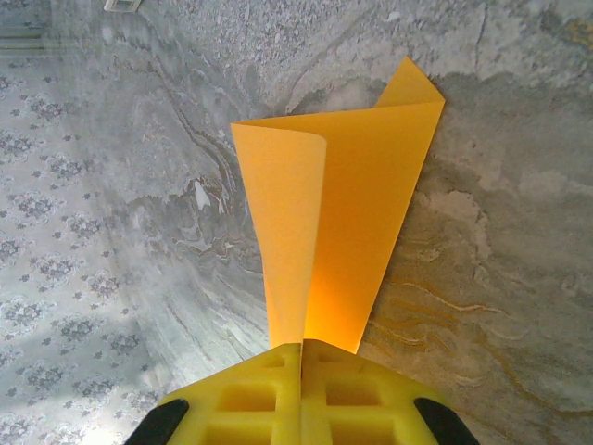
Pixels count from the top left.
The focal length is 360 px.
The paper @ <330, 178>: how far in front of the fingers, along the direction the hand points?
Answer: 0.030 m.
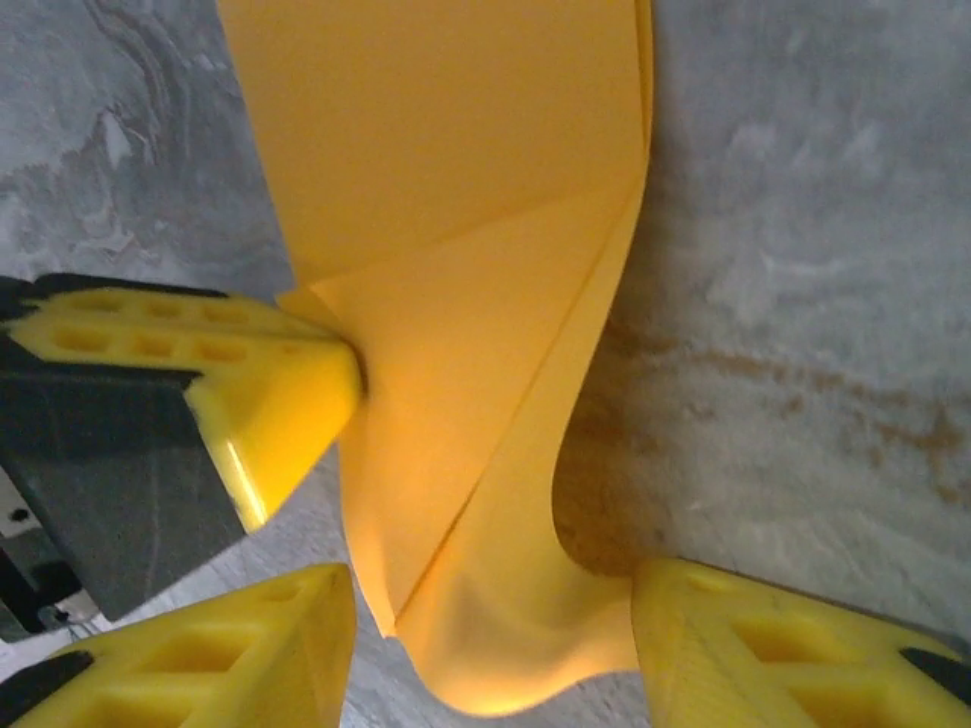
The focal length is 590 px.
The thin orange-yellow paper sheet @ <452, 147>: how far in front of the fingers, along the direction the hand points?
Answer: 0.039 m.
